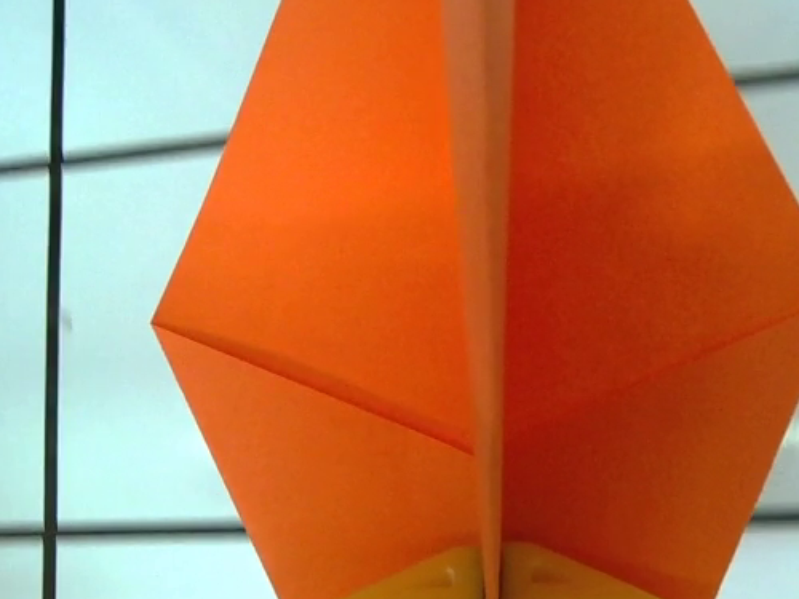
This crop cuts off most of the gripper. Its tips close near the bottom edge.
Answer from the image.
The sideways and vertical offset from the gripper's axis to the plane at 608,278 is 0.01 metres to the right and 0.04 metres up.
